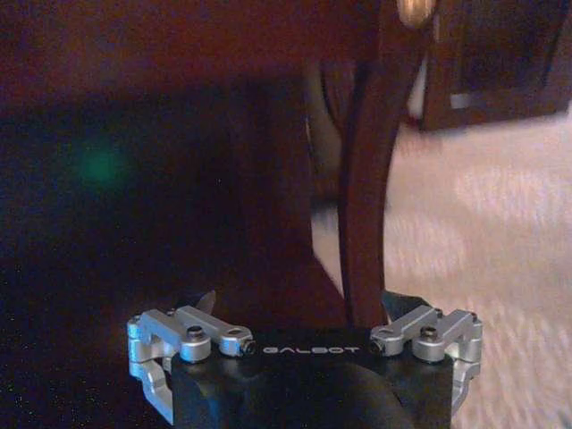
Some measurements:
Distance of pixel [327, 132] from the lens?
1.129 m.

